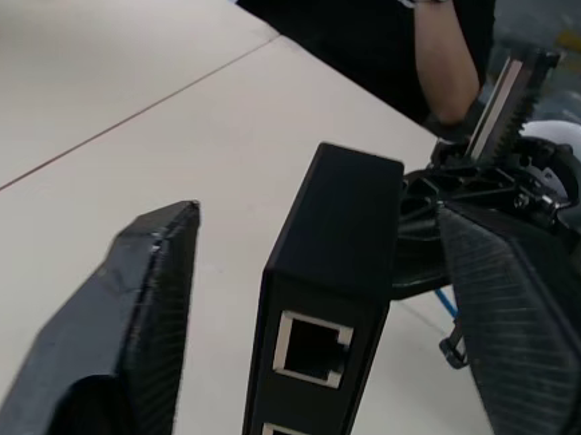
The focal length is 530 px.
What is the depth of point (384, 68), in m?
0.892
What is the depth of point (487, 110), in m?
0.168
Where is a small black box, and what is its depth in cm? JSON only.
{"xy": [329, 311], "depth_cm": 8.8}
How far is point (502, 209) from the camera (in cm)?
16.3
